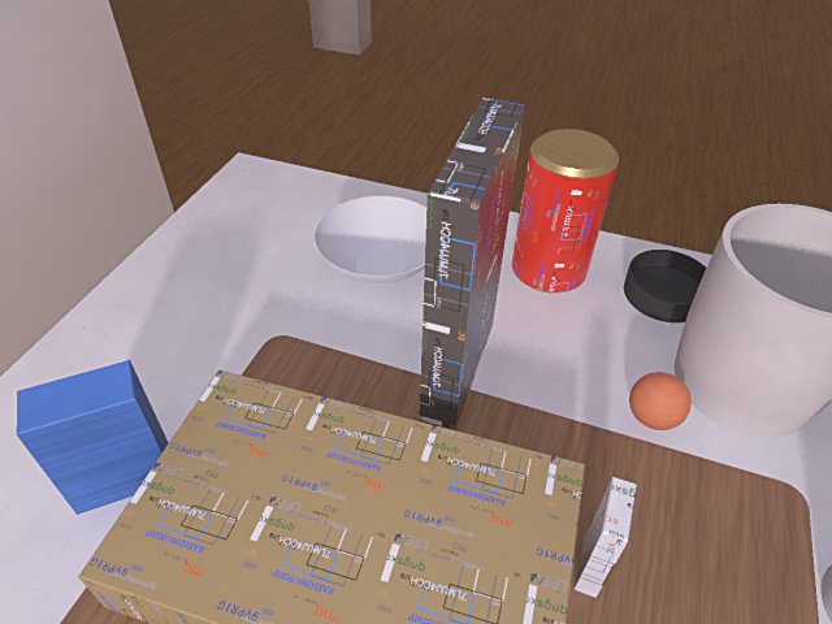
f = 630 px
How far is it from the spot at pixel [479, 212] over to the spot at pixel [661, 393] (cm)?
~20.0 centimeters
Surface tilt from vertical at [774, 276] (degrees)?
~2°
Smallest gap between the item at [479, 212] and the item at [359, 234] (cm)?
~3.8 centimeters
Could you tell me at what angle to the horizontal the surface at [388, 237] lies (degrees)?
~38°
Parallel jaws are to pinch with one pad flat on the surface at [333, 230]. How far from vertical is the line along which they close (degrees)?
~50°
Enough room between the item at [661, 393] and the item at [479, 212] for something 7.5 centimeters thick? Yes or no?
Yes
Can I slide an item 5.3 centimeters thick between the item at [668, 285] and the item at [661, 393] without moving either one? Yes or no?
Yes
